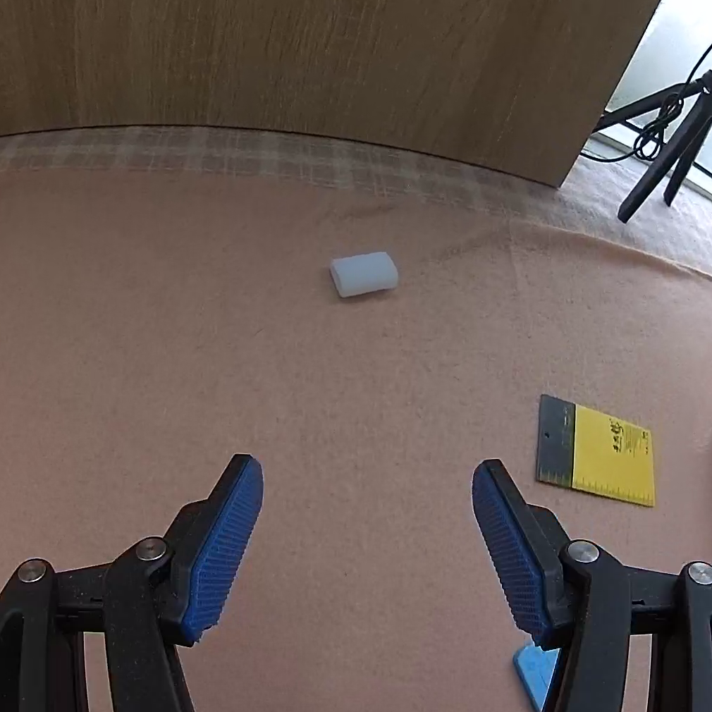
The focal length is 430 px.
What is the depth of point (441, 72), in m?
0.236
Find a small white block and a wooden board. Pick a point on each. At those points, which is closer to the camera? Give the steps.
Small white block: pixel (364, 274), depth ~ 21.0 cm
Wooden board: pixel (252, 8), depth ~ 18.6 cm
Compare the depths: 18.6 < 21.0
Answer: wooden board
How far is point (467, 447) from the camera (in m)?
0.196
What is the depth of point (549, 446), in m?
0.207
